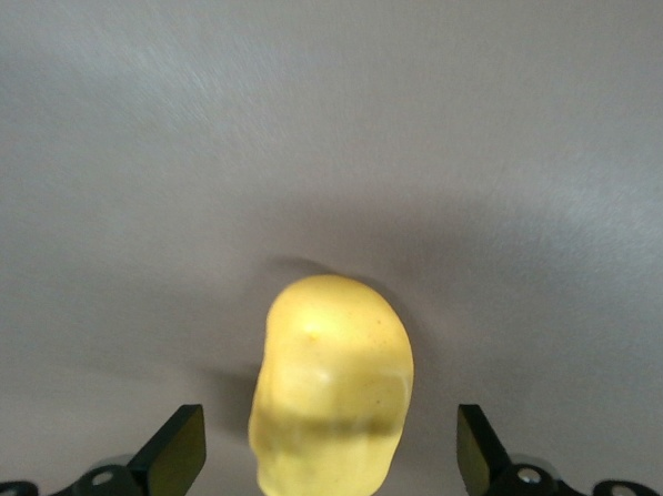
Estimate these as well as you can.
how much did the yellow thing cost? can't tell from the photo
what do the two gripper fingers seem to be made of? dark metal or hard plastic
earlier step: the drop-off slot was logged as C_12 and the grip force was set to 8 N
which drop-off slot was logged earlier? the drop-off slot was logged as C_12.
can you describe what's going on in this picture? a lumpy yellow object that looks like a potato is lying on a plain grey surface. two black gripper fingers poke in from the bottom corners, one on each side of it. the rest of the surface is empty, with some soft shadows and shine.
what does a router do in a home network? it passes data between the devices at home and the internet.
